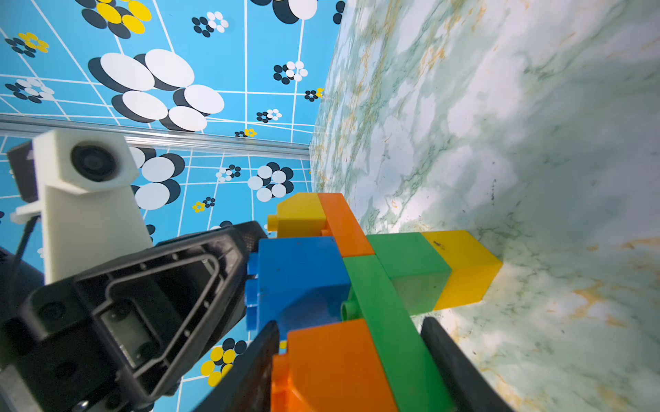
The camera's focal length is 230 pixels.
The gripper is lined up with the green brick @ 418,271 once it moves 3.6cm to the right and 0.9cm up.
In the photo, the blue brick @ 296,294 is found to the left of the gripper.
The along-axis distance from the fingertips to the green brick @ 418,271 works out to 2.4cm.
